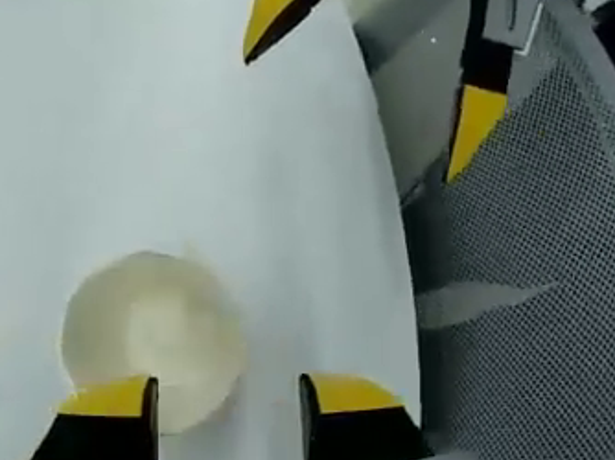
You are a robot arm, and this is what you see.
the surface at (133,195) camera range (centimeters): 25.4
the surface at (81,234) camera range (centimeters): 23.8
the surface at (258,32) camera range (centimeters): 18.0
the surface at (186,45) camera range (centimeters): 29.8
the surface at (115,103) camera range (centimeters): 26.9
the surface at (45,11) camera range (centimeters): 27.9
